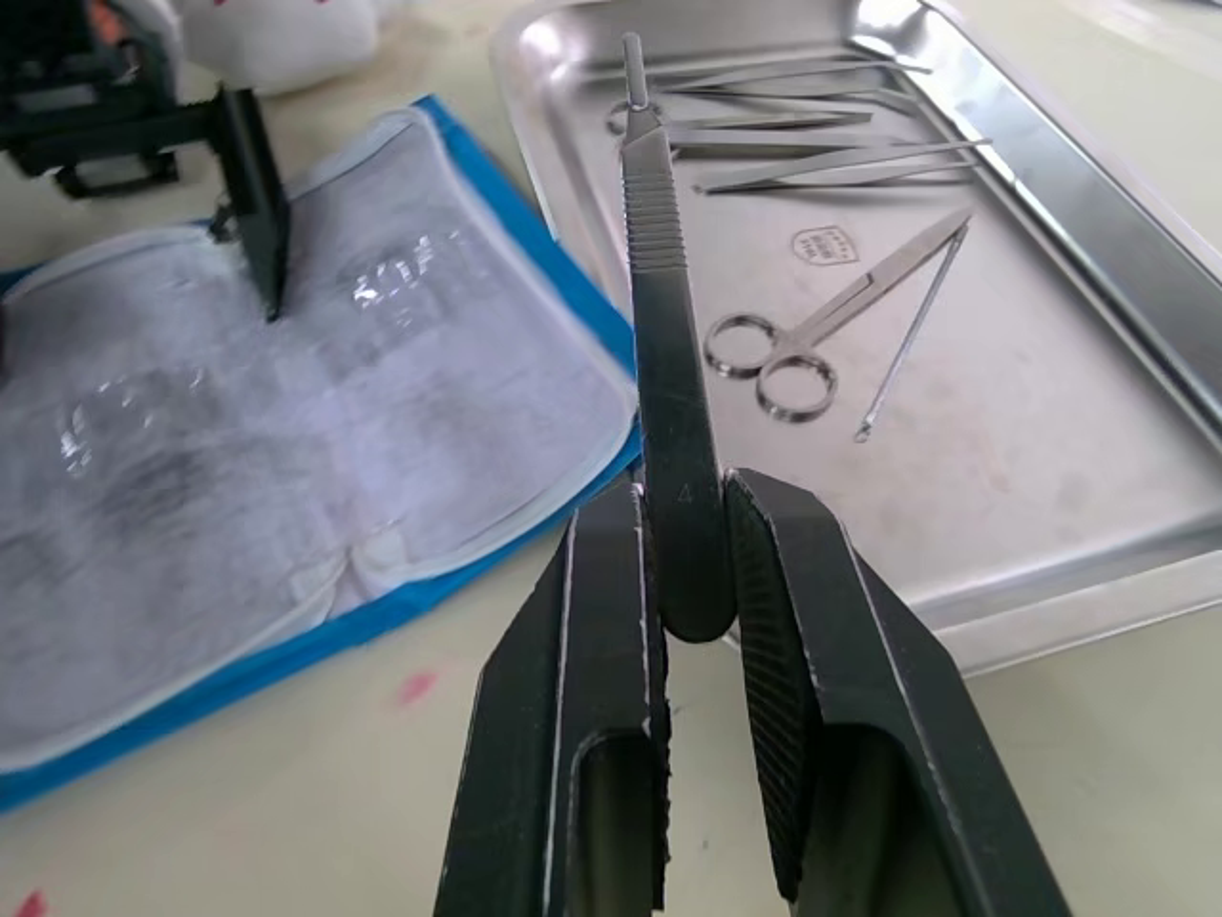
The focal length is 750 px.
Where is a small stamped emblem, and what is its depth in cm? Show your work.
Location: (825, 247)
Endpoints: (793, 250), (854, 243)
Span in pixels = sqrt((854 - 793)^2 + (250 - 243)^2) = 61 px
Real span: about 2.3 cm
Distance = focal length * real span / span in pixels = 750 * 2.3 / 61 = 28.3 cm
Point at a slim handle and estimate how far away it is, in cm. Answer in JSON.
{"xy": [663, 365], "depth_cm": 10.9}
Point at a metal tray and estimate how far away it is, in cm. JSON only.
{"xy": [993, 409], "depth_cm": 23.0}
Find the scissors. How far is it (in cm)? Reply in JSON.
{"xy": [841, 316], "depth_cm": 24.8}
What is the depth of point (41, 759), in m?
0.16
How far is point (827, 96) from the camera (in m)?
0.32
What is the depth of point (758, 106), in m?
0.31
